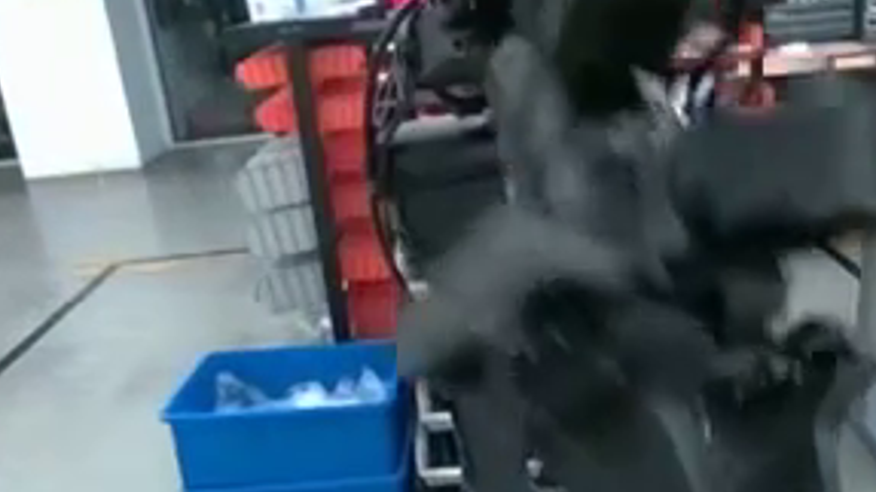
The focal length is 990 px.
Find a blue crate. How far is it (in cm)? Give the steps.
Pixel: (328, 441)
Endpoints: (169, 424), (401, 407)
Apparent size = √((401 - 169)² + (424 - 407)²) = 233 px
Actual size ≈ 55.6 cm
Distance = focal length × actual size / apparent size = 990 × 55.6 / 233 = 236.2 cm
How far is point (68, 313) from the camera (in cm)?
435.2
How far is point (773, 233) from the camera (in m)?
0.281
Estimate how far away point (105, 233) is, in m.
5.317
